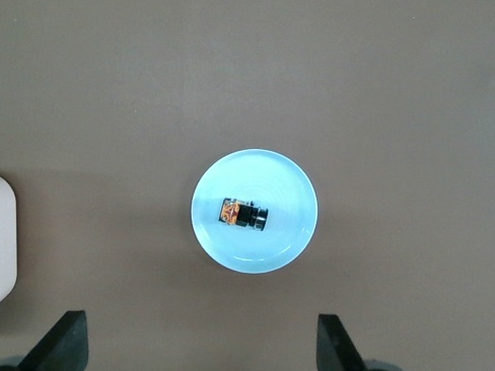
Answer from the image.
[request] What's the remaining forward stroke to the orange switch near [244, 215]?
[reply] 39.2 cm.
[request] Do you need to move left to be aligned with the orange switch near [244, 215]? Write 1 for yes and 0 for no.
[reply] 0
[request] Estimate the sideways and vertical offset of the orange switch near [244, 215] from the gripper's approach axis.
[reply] Right 3.3 cm, down 3.5 cm.
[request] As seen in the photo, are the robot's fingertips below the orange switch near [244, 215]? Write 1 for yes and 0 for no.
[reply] 1.
